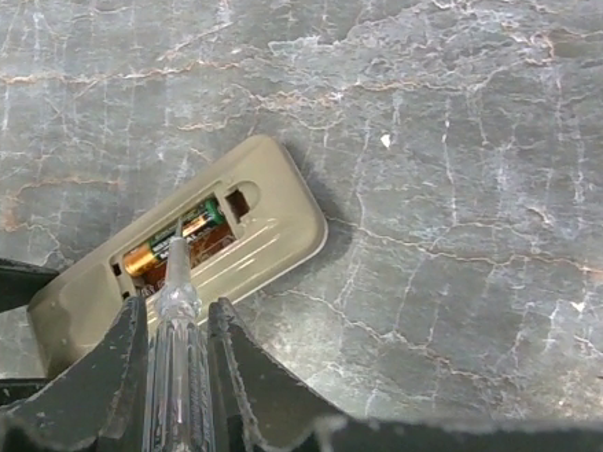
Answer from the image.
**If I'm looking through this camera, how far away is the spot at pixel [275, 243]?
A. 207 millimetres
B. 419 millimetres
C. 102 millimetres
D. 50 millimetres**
A. 207 millimetres

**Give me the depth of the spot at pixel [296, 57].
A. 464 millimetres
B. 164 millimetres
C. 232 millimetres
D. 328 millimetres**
C. 232 millimetres

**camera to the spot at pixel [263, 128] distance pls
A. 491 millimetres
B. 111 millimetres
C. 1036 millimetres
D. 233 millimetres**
D. 233 millimetres

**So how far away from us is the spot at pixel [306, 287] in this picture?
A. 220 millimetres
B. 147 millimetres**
A. 220 millimetres

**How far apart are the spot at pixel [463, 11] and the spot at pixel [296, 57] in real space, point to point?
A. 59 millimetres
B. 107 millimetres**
A. 59 millimetres

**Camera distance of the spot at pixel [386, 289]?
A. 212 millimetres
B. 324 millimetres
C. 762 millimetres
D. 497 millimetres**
A. 212 millimetres

